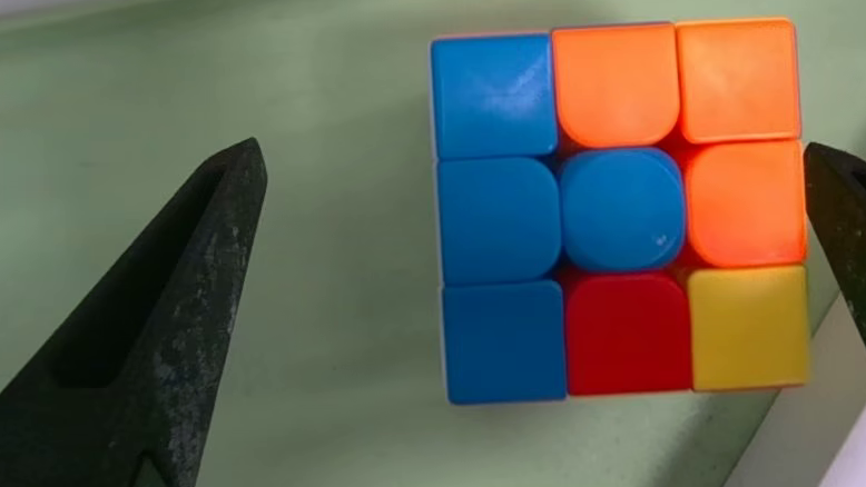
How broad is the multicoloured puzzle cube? 0.055 m
